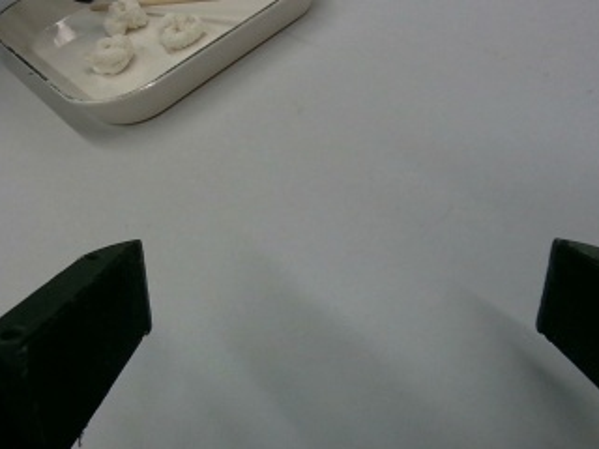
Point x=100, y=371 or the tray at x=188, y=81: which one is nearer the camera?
Point x=100, y=371.
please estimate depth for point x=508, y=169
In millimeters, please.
139 millimeters.
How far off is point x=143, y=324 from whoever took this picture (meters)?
0.088 meters.
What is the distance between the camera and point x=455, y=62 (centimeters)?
17.6 centimeters.
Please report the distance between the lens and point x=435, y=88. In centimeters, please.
16.8 centimeters.
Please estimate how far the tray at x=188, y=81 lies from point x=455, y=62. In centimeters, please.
11.9 centimeters.
